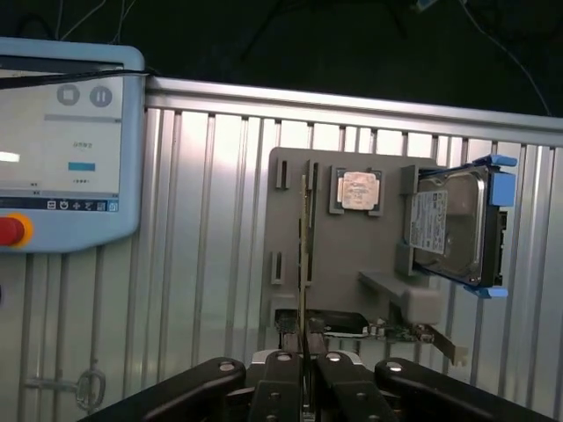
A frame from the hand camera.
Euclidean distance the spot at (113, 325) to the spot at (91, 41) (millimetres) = 1210
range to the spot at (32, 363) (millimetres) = 406
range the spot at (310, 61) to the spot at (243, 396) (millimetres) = 1292
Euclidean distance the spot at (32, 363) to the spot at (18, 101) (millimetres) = 301
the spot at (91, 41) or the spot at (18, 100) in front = spot at (18, 100)
